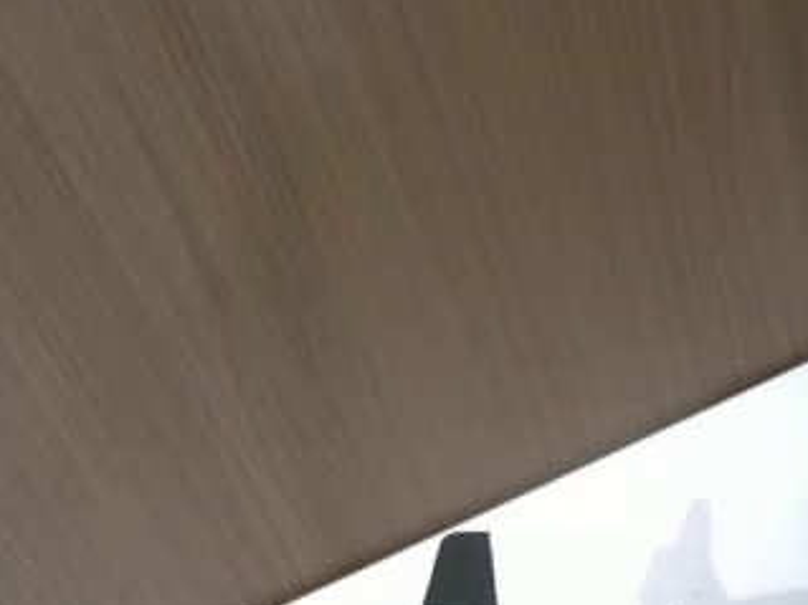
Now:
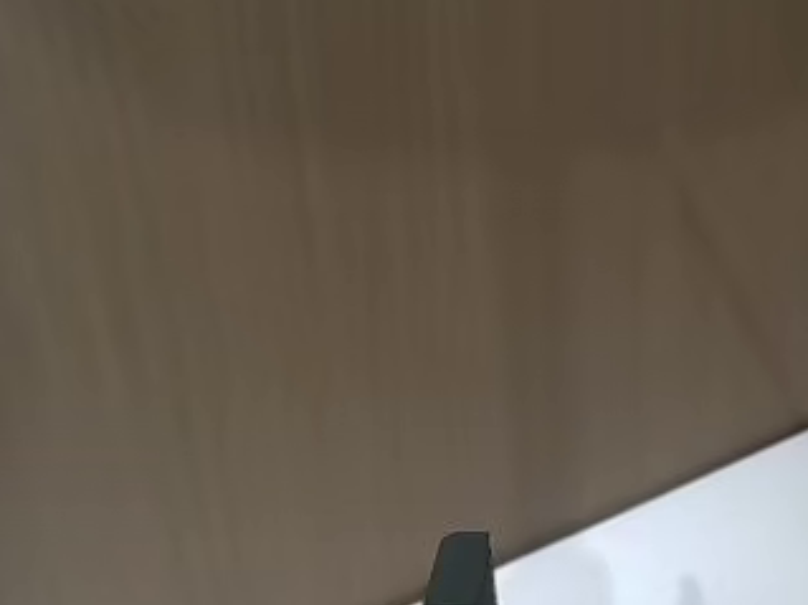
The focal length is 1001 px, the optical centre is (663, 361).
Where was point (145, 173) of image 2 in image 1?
out of view
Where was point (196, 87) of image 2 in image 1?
out of view
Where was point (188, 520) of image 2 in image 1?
[423, 358]
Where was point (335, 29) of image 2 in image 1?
out of view
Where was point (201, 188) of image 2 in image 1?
[388, 8]
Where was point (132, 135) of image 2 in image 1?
out of view
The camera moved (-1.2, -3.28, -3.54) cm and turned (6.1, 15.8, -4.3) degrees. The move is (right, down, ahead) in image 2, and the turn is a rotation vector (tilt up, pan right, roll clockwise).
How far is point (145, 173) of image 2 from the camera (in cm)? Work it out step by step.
In image 1: out of view, so can't triangulate
Depth by eye ≈ 31.9 cm
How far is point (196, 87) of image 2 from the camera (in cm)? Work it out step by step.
In image 1: out of view, so can't triangulate
Depth by eye ≈ 31.9 cm
